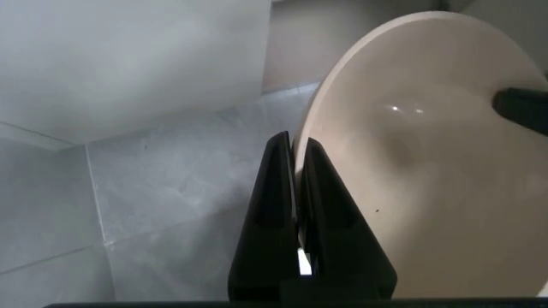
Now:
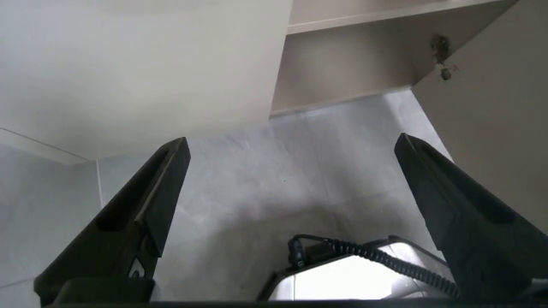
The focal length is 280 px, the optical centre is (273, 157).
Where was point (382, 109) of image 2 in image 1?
hidden
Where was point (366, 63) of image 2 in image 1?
[362, 33]
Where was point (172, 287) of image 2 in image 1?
[170, 267]
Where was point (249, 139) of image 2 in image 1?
[242, 117]
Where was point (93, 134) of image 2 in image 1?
[75, 117]
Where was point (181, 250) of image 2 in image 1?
[177, 231]
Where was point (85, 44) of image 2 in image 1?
[46, 16]
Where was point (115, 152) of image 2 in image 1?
[102, 136]
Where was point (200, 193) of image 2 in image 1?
[194, 174]
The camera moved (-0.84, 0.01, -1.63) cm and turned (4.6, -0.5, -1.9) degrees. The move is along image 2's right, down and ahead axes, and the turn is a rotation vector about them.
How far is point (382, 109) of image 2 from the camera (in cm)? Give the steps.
Same point in image 1: hidden, so can't triangulate
Depth ≈ 78.1 cm
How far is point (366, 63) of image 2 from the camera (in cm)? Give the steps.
Same point in image 1: (362, 33)
Lens distortion: small
Corrected for the turn = (362, 33) rotated by (-4.6, 0.5, 1.9) degrees = (365, 62)
Shift in x = 365 - 366 = -1 px, too small to triangulate
Depth ≈ 65.5 cm
